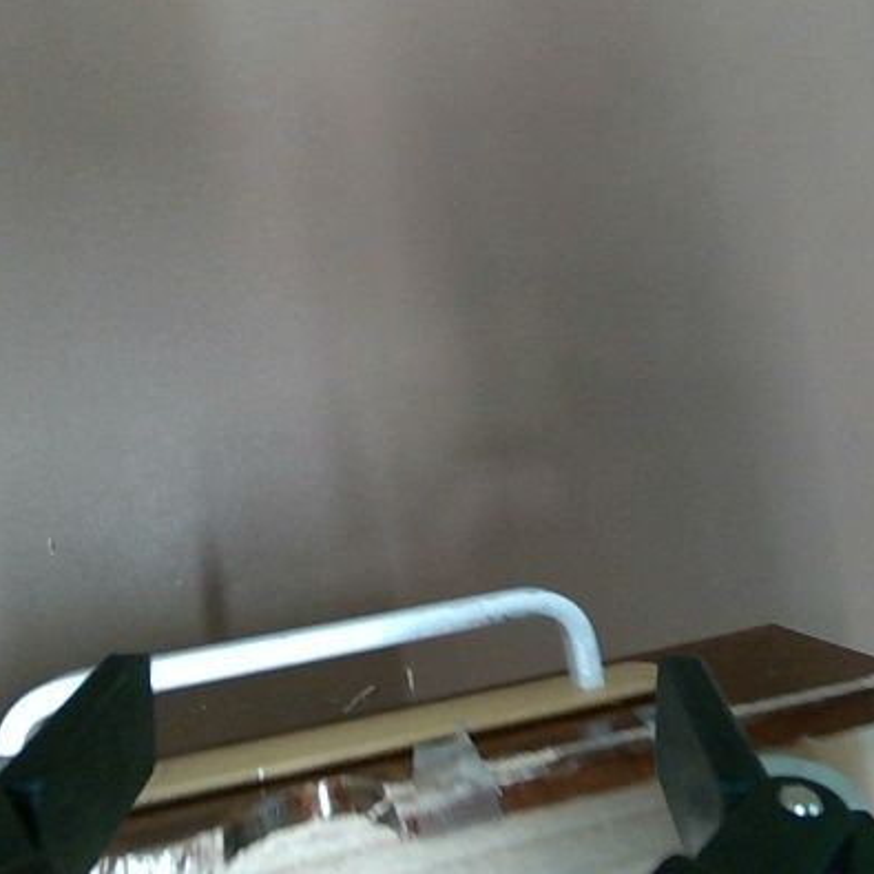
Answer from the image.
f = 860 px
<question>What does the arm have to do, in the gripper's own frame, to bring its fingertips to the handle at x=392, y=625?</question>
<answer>left: 1.5 centimetres, down: 5.4 centimetres and forward: 15.3 centimetres</answer>
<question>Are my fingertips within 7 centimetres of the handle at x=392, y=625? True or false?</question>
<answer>false</answer>
